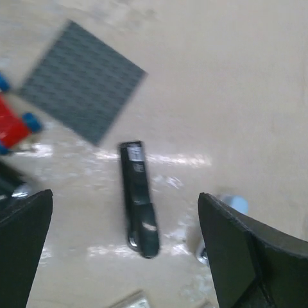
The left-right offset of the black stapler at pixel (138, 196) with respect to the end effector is 0.3 in right.
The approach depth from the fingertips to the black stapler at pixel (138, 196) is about 3.3 in.
